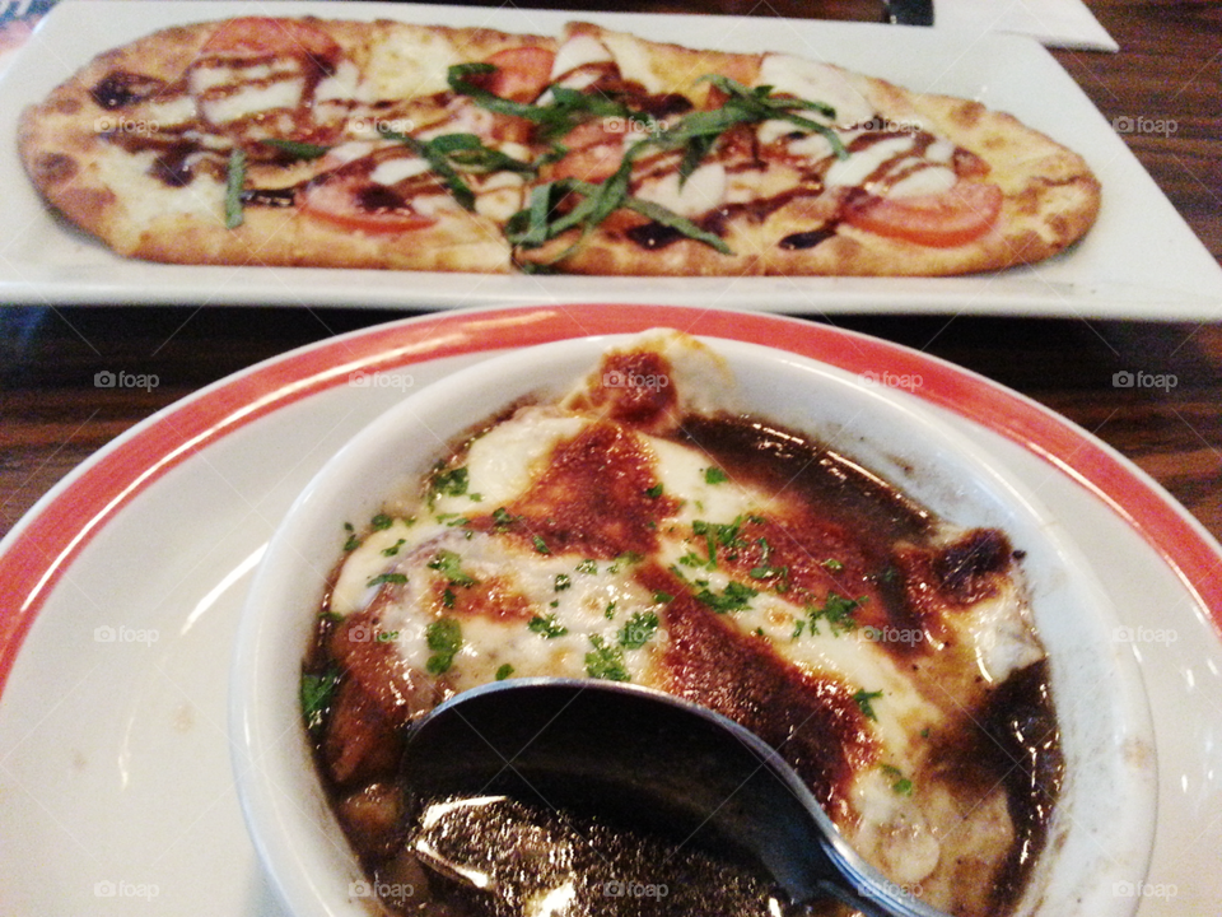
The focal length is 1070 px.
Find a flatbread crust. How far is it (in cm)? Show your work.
Location: (476, 240)
Edges: (18, 140), (1095, 201)
Apparent size = √((1095 − 18)² + (201 − 140)²) = 1079 px
Real size ≈ 30.9 cm
Distance = focal length × real size / apparent size = 1070 × 30.9 / 1079 = 30.6 cm
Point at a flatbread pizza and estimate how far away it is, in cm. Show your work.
Location: (537, 154)
Edges: (26, 131), (1095, 185)
Apparent size = √((1095 − 26)² + (185 − 131)²) = 1070 px
Real size ≈ 31.9 cm
Distance = focal length × real size / apparent size = 1070 × 31.9 / 1070 = 31.9 cm
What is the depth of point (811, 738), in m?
0.173
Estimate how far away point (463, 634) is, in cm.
17.7
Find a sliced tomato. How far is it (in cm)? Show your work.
Location: (931, 214)
Edges: (845, 220), (1001, 210)
Apparent size = √((1001 − 845)² + (220 − 210)²) = 156 px
Real size ≈ 4.5 cm
Distance = focal length × real size / apparent size = 1070 × 4.5 / 156 = 30.9 cm
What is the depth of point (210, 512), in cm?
21.4
